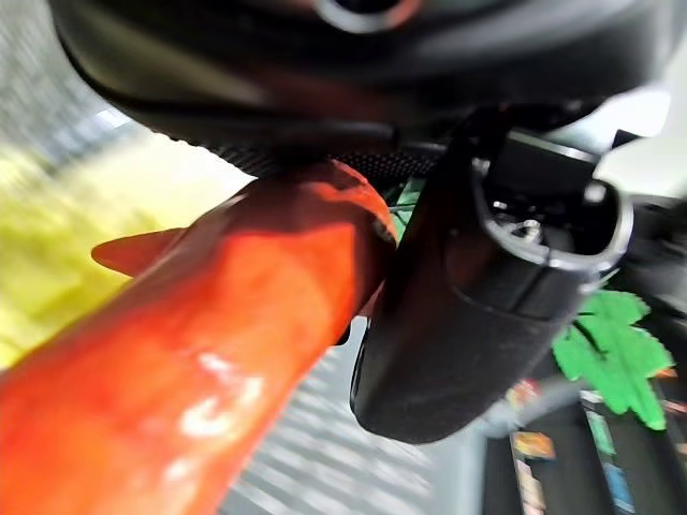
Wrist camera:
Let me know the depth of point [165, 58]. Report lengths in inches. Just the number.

1.7

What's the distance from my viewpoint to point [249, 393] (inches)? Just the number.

2.5

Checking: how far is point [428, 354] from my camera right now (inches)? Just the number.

2.7

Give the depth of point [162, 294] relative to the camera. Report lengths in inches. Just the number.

2.9

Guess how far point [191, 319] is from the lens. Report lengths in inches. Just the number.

2.7

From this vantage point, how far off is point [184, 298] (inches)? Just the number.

2.8

